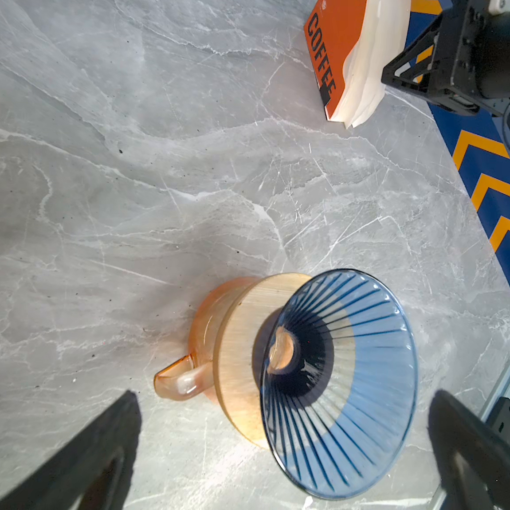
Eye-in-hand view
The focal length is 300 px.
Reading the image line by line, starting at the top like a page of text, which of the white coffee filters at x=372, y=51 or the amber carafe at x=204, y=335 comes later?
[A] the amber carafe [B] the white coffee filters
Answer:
A
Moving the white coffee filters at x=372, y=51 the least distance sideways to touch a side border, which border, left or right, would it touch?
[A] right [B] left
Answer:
A
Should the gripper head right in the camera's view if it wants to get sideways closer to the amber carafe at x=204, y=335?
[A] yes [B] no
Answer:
B
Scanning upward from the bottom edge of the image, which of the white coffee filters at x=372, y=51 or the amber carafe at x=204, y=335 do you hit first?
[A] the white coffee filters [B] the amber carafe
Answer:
B
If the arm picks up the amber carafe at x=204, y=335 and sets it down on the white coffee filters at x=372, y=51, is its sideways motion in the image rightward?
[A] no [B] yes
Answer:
B
